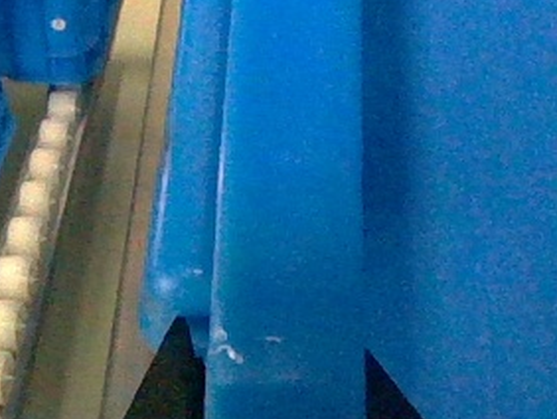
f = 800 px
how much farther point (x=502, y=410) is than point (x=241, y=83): 0.156 meters
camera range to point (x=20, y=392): 0.441 meters
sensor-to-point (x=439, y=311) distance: 0.254 meters
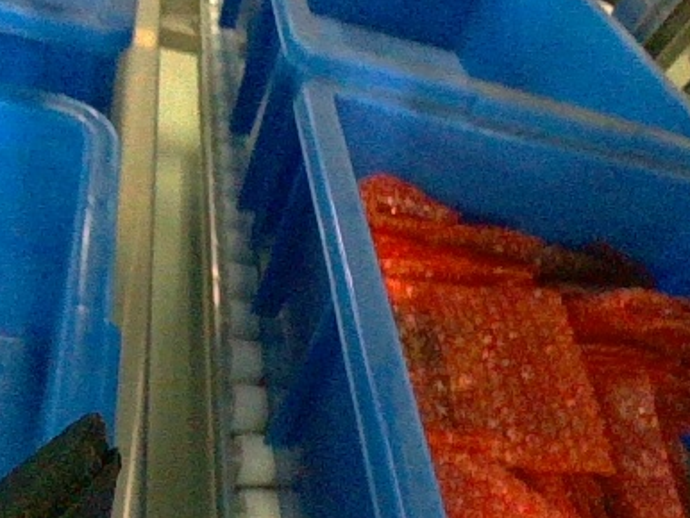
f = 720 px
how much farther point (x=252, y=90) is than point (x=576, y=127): 0.098 meters
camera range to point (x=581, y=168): 0.494 meters
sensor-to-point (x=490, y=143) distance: 0.461 meters
